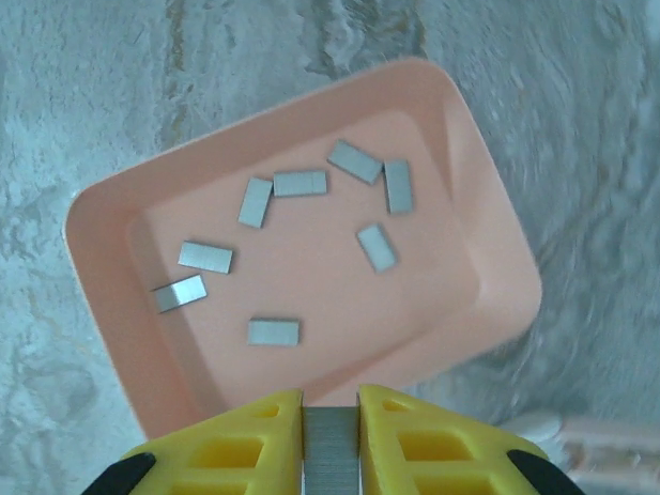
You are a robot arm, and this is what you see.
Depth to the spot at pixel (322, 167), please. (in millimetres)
roughly 220 millimetres
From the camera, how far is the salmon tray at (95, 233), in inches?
roughly 7.4 inches
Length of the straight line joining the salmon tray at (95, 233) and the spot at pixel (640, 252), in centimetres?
roughly 28.1 centimetres
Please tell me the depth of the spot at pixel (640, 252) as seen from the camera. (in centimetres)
roughly 22.9 centimetres
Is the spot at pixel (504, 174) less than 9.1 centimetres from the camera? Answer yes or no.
no
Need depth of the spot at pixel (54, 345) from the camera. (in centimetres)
roughly 21.1 centimetres
